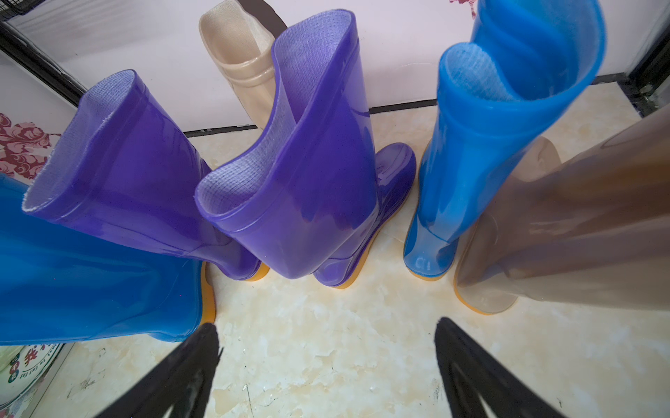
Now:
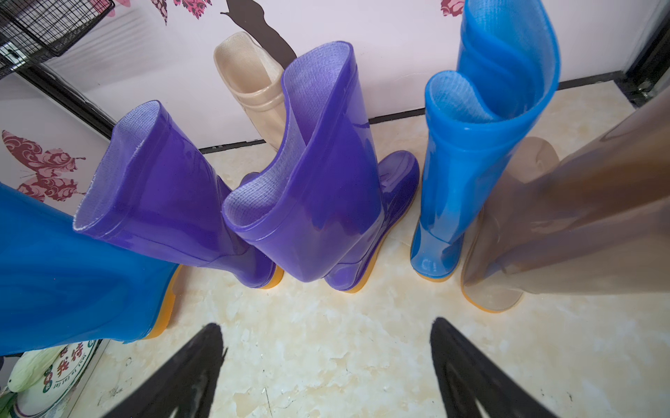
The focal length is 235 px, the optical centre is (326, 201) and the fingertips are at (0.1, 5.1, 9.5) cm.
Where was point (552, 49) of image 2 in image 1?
[595, 19]
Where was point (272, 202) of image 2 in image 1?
[255, 188]
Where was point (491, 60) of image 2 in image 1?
[514, 36]
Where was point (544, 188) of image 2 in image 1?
[548, 188]
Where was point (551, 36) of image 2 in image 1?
[593, 3]
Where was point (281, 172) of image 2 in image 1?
[268, 154]
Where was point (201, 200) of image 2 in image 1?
[181, 184]
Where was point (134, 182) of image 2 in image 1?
[100, 159]
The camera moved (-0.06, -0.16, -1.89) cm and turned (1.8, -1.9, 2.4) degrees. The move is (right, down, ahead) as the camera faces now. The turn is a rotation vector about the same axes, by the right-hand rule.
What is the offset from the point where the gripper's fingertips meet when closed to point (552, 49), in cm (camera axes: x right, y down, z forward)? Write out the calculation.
Match in image 1: (595, 19)
Lens distortion: small
Without the rotation = (595, 19) rotated by (-1.8, 1.9, -2.4) degrees = (599, 13)
Shift in x = 599 - 552 = 47 px
Pixels from centre = 599 - 326 = 273 px
Depth = (focal length * move right - pixels from centre * move ahead) / shift = (235 * (-0.06) - 273 * (-1.89)) / 47 = (-14.1 - (-515.97)) / 47 = 501.87 / 47 = 10.7 cm
Right of the camera ~ 10.4 cm
Down from the camera ~ -6.5 cm
Offset = (right, down, depth) - fingertips = (10.4, -6.5, 10.7) - (0.1, 5.1, 9.5) = (10.3, -11.6, 1.2) cm
Between the fingers? no
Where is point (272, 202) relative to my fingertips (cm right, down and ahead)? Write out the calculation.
Match in image 1: (255, 188)
Lens distortion: small
Without the rotation = (255, 188) rotated by (-1.8, 1.9, -2.4) degrees = (263, 198)
Shift in x = 263 - 272 = -9 px, too small to triangulate
Depth ~ 15.0 cm
Right of the camera = (x - centre x) * depth / focal length = (272 - 326) * 15.0 / 235 = -3.4 cm
Down from the camera = (y - centre y) * depth / focal length = (202 - 201) * 15.0 / 235 = 0.1 cm
Offset = (right, down, depth) - fingertips = (-3.4, 0.1, 15.0) - (0.1, 5.1, 9.5) = (-3.5, -5.0, 5.5) cm
Between the fingers? no
